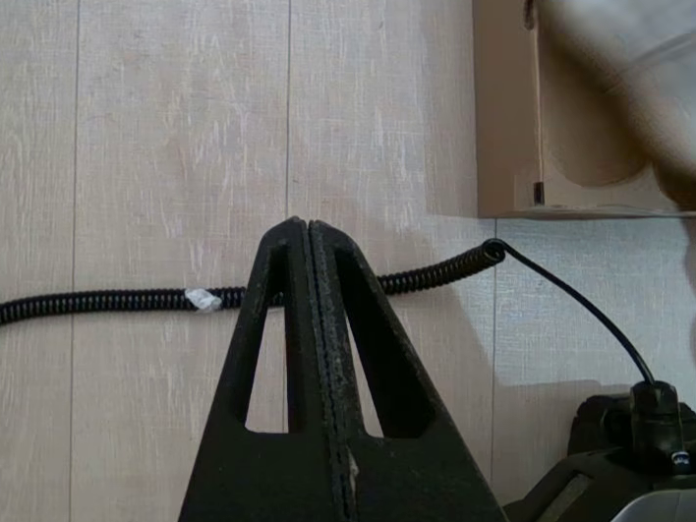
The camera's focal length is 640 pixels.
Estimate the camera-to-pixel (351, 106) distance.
64.4 cm
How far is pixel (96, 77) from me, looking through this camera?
59.8 cm
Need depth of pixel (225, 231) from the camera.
61.8 cm
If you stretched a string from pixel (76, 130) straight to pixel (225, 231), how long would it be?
17.6 cm
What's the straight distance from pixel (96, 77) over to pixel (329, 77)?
22.9 cm
